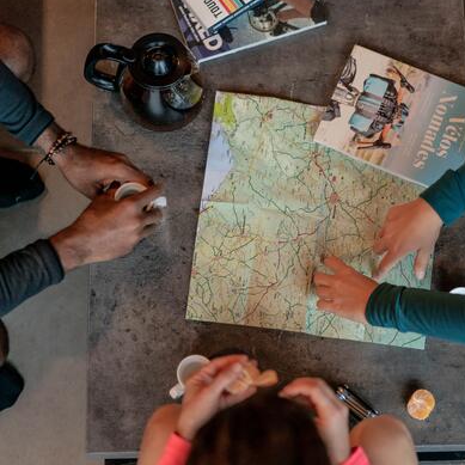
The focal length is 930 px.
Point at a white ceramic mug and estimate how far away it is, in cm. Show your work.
Pixel: (138, 189)
Opposite edges: (118, 188), (166, 203)
Size in the image = sqrt((166 - 118)**2 + (203 - 188)**2) = 50 px
True size ~ 8.0 cm
Distance from the camera = focal length * true size / size in the image = 930 * 8.0 / 50 = 148.8 cm
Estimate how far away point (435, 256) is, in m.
1.55
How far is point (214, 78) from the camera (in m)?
1.57
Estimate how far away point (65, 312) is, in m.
1.98
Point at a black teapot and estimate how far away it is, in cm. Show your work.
Pixel: (150, 80)
Opposite edges: (92, 49), (199, 106)
Size in the image = sqrt((199 - 92)**2 + (106 - 49)**2) = 121 px
True size ~ 19.0 cm
Distance from the camera = focal length * true size / size in the image = 930 * 19.0 / 121 = 146.0 cm
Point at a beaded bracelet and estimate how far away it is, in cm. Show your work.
Pixel: (56, 150)
Opposite edges: (31, 177), (72, 134)
Size in the image = sqrt((72 - 31)**2 + (177 - 134)**2) = 59 px
True size ~ 9.7 cm
Distance from the camera = focal length * true size / size in the image = 930 * 9.7 / 59 = 152.9 cm
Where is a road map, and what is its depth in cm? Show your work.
Pixel: (287, 221)
Opposite edges: (244, 95), (325, 336)
Size in the image = sqrt((325 - 244)**2 + (336 - 95)**2) = 254 px
True size ~ 42.1 cm
Distance from the camera = focal length * true size / size in the image = 930 * 42.1 / 254 = 154.1 cm
